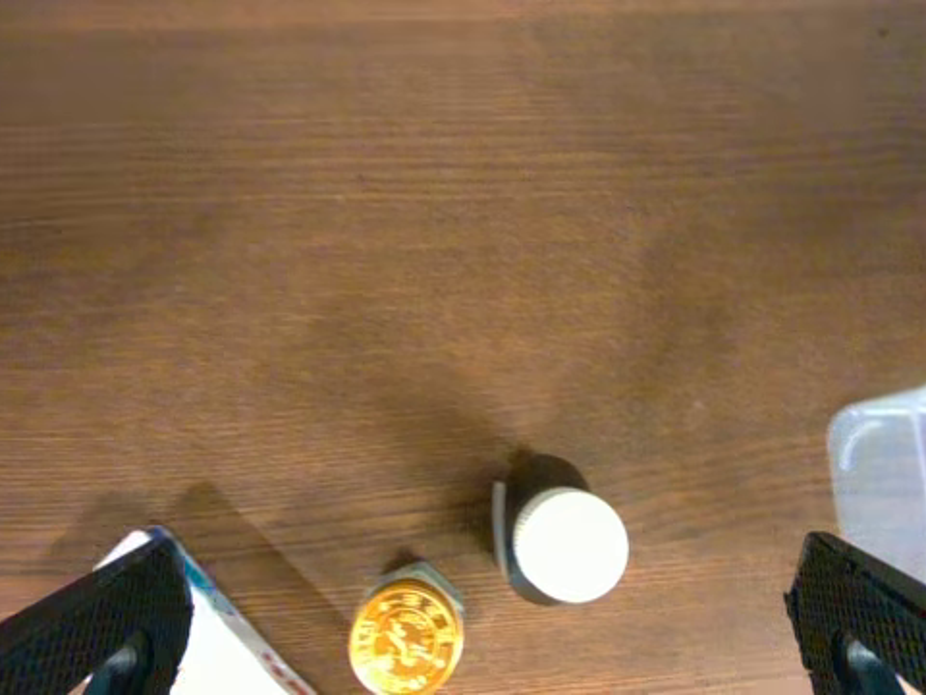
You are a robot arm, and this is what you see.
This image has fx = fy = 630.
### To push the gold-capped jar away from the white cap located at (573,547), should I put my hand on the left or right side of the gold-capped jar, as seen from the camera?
right

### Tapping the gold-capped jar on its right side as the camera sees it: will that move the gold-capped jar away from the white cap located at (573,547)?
yes

